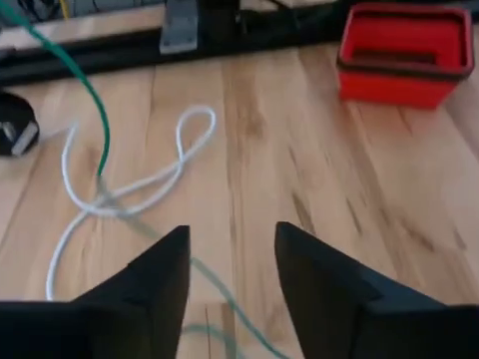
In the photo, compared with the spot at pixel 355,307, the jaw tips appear higher.
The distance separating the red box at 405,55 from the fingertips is 14.6 inches.
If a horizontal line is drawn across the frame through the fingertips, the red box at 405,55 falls above it.
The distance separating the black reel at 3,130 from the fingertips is 13.4 inches.
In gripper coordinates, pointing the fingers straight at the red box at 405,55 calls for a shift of 8.4 inches right and 2.6 inches up.
